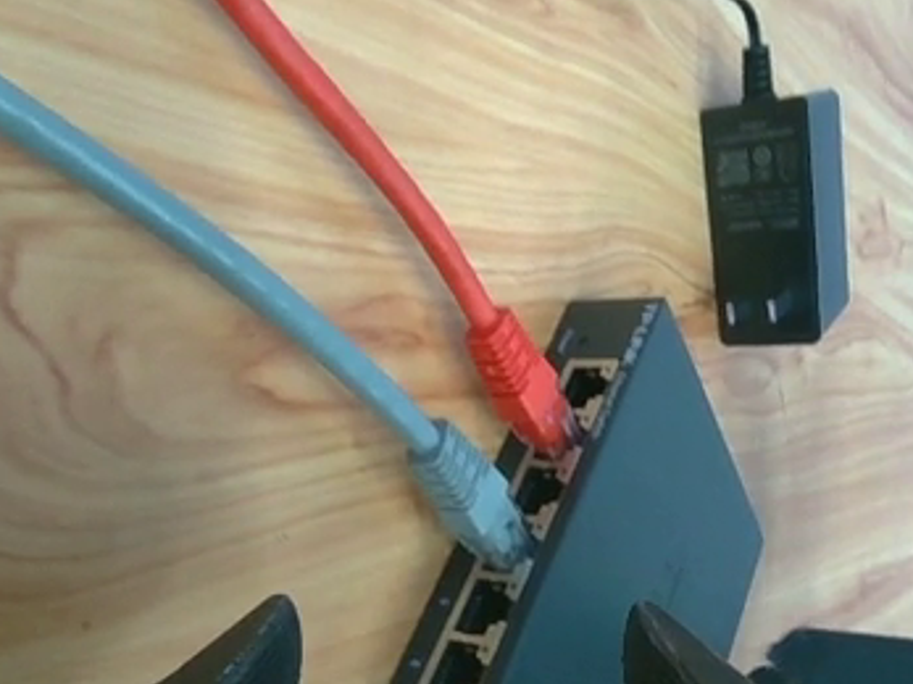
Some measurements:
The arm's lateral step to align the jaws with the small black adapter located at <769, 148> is 3 inches to the right.
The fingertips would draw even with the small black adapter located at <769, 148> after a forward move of 7 inches.
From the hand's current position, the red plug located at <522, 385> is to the right.
